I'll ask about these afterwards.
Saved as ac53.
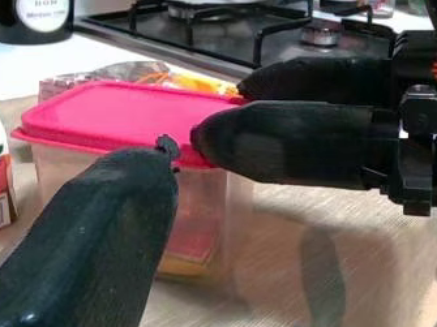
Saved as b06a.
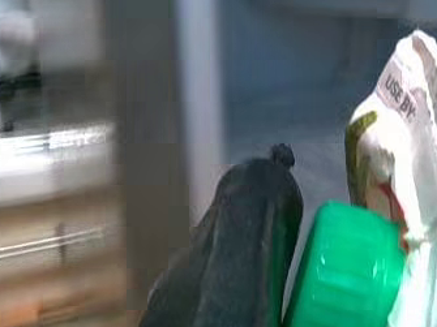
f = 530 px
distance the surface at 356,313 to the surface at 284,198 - 1.9 centimetres
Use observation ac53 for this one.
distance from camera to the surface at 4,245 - 25.9 centimetres
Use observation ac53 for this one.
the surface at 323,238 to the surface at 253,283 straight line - 4.8 centimetres
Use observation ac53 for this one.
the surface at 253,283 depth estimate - 23.2 centimetres
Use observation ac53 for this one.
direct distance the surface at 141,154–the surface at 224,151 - 8.5 centimetres
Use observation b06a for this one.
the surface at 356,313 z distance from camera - 7.2 centimetres
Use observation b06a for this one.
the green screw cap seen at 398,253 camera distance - 7.4 centimetres
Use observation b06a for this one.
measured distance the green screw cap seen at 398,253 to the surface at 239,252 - 2.5 centimetres
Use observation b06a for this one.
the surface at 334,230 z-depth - 7.8 centimetres
